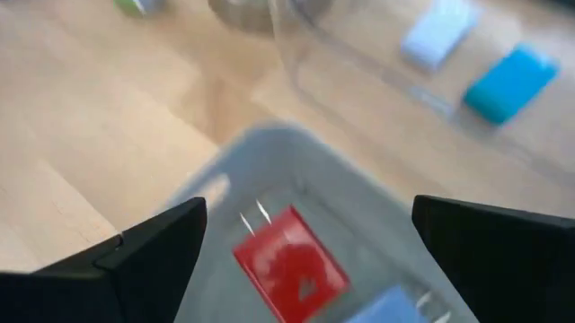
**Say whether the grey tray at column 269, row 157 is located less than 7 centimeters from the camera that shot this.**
nope

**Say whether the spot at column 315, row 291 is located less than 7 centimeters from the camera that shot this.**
nope

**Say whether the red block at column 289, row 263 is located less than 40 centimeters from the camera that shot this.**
yep

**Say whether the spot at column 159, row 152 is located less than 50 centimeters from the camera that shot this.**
yep

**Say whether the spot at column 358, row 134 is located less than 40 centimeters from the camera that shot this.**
yep

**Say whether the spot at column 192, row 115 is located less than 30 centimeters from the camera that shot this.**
yep

